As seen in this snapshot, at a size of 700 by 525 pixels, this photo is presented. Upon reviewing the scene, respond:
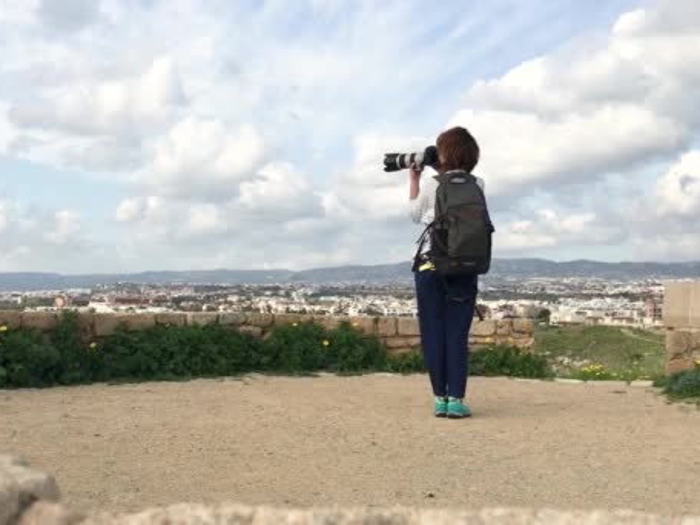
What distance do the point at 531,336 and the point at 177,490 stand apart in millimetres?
6285

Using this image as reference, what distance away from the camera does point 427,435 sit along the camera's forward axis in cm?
519

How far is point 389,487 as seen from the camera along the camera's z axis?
3.88 m

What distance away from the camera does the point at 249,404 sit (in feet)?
20.7

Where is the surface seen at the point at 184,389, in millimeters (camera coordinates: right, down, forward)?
(-1394, 1071, 7114)

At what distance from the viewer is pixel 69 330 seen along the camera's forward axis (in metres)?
7.53

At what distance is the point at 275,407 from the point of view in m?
6.16

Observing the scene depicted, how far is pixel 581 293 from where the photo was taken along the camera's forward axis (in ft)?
93.9

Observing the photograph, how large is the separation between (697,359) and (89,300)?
8.02 metres

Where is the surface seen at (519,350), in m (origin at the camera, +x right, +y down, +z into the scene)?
(1.83, 0.95, 9.24)

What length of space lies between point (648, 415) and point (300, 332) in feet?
12.0

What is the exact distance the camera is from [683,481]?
14.0 ft

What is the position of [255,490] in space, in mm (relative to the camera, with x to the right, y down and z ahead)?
(-422, 1018, 3772)

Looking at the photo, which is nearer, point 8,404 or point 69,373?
point 8,404

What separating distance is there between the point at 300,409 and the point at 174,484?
89.7 inches

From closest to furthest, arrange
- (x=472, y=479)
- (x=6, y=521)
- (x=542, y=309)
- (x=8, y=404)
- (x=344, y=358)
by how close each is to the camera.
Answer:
(x=6, y=521) → (x=472, y=479) → (x=8, y=404) → (x=344, y=358) → (x=542, y=309)

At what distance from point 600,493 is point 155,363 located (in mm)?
4839

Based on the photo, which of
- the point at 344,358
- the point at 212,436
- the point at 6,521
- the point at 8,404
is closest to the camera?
the point at 6,521

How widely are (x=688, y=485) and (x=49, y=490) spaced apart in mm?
3363

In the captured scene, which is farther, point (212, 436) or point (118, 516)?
point (212, 436)

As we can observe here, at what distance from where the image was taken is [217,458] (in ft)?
14.6

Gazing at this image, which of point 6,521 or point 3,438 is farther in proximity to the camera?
point 3,438

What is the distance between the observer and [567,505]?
3659 mm
